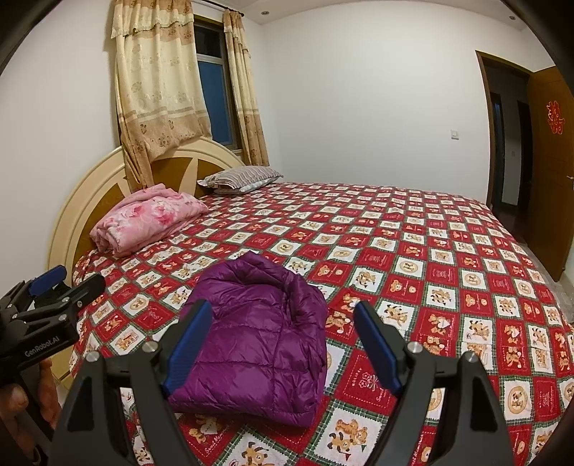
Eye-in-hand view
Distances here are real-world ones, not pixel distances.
Determine the distance from the point at x=108, y=237 to the point at x=337, y=75. A rough figure will do. Say it as you would aloud.
two hundred thirty-eight centimetres

Does the camera see the point at x=337, y=75 at a greater distance than the point at x=322, y=356? True or false?
true

What is the depth value of the point at x=299, y=397? A rough figure will do. Say it as you would aloud.
twenty-two centimetres

What's the z-distance of the point at x=132, y=367 from the camera? A rough figure will do. Say it as you would aloud.
six centimetres

Which has the larger depth value, the point at x=330, y=197 or the point at x=140, y=260?
the point at x=330, y=197

What's the depth of the point at x=108, y=237 in this frame? A rough figure will do. Say it as you would aloud.
seventy-three centimetres

